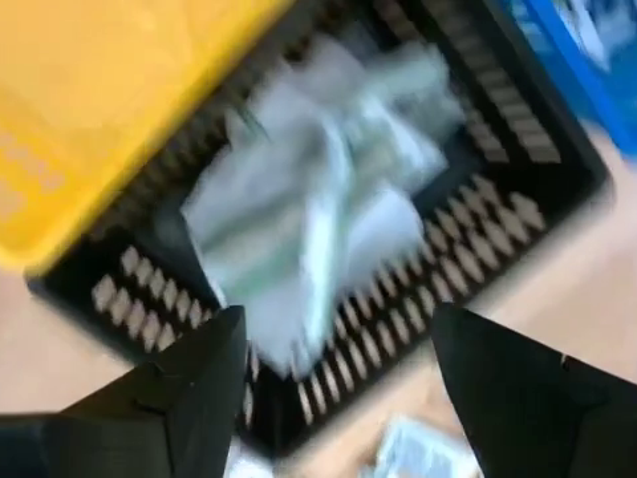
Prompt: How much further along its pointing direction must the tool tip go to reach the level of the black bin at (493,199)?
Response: 6.3 centimetres.

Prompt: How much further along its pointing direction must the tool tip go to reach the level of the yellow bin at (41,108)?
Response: 6.4 centimetres.

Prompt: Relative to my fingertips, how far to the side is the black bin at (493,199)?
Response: Right 6.5 centimetres.

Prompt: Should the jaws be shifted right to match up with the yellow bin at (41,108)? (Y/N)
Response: N.

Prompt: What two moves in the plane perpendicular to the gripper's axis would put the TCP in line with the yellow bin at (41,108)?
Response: Left 10.2 centimetres, up 4.9 centimetres.

